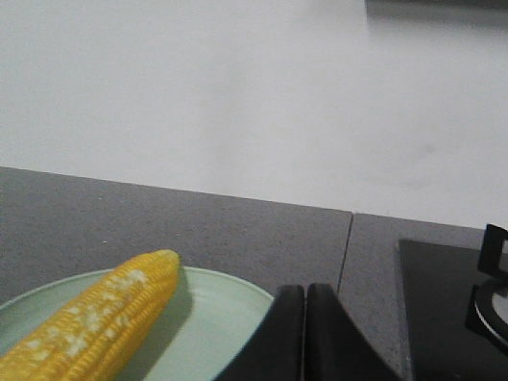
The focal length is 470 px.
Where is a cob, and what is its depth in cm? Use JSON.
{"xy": [56, 371], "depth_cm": 23.3}
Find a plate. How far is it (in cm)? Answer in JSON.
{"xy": [214, 311], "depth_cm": 37.0}
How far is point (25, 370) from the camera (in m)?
0.228
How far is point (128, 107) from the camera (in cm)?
69.0
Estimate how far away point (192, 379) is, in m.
0.298
